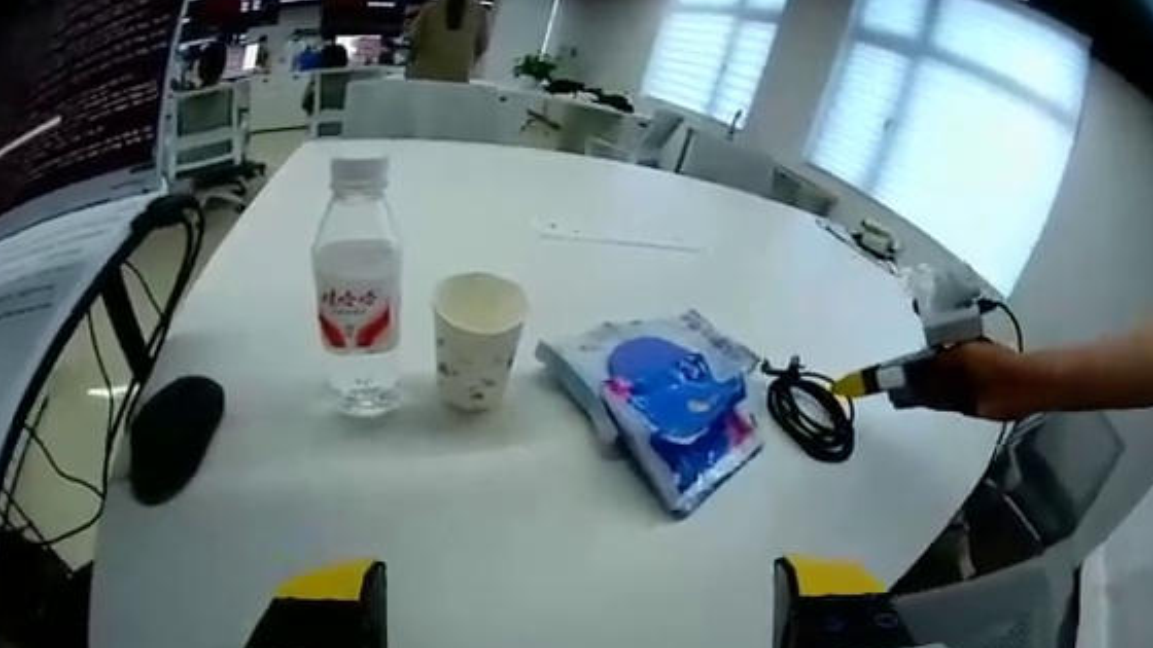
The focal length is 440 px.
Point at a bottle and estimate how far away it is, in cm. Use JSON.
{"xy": [355, 249], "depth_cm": 19.9}
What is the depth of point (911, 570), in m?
0.285
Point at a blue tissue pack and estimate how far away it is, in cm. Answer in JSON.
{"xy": [657, 387], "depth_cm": 34.3}
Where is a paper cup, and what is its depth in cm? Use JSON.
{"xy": [478, 307], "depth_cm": 27.8}
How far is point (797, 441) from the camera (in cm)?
36.9
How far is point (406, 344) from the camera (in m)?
0.343
